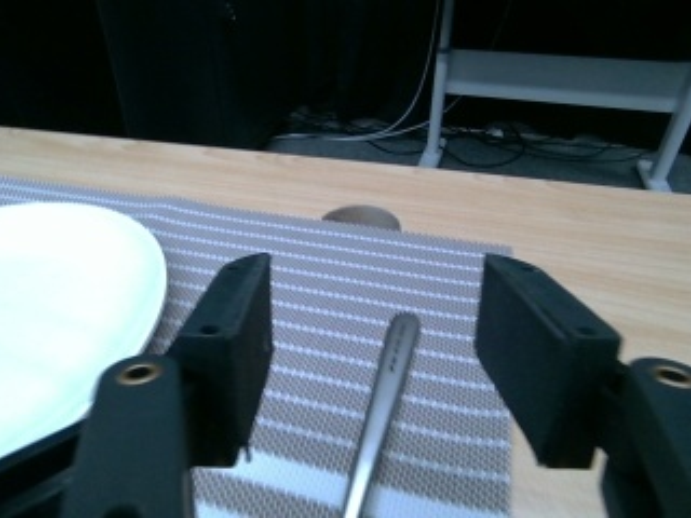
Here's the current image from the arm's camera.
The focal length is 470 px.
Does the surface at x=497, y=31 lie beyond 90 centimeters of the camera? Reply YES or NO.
YES
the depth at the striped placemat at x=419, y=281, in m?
0.244 meters
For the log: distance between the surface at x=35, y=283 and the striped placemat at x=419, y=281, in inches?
7.9 inches
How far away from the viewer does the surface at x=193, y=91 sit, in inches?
54.6 inches
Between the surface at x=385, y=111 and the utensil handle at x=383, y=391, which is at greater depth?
The surface at x=385, y=111
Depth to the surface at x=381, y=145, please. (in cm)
182.2 centimeters
